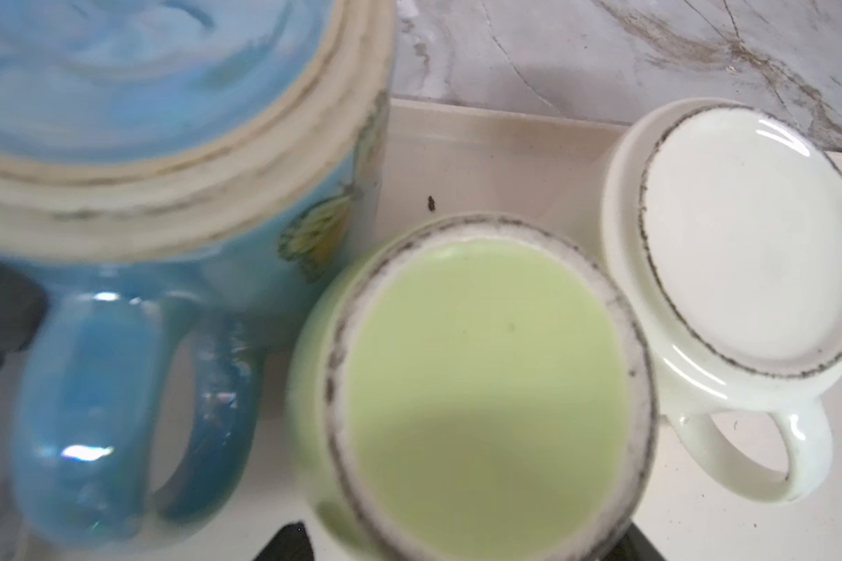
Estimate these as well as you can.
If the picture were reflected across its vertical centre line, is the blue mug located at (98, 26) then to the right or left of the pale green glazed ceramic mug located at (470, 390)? right
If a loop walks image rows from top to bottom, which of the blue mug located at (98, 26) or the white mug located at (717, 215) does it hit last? the white mug
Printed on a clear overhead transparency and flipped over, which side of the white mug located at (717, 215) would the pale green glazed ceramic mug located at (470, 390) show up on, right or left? right
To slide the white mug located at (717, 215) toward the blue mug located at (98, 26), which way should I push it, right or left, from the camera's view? left
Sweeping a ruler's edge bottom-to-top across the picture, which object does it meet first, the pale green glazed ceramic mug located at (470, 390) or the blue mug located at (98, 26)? the pale green glazed ceramic mug
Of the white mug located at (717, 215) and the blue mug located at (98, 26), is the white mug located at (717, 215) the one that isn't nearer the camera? yes
